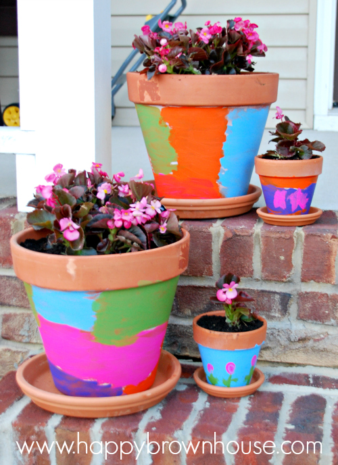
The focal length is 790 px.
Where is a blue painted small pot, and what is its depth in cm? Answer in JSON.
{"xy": [228, 353], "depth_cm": 120.2}
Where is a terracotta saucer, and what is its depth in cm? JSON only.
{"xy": [93, 405], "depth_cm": 114.9}
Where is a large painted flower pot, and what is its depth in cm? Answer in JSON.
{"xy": [101, 313], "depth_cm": 111.4}
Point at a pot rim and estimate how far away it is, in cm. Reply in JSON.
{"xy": [98, 266], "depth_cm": 108.6}
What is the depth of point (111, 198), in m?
1.183
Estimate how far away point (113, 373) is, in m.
1.158
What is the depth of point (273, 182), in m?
1.338
